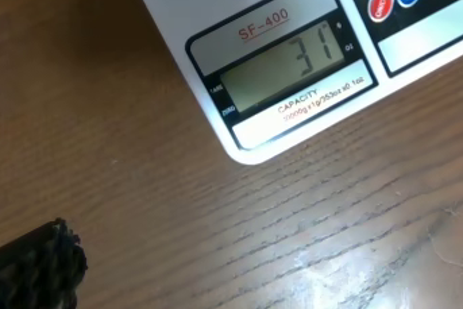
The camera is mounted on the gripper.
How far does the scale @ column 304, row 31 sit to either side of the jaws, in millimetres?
Right: 11mm.
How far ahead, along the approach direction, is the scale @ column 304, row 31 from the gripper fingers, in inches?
4.4in.
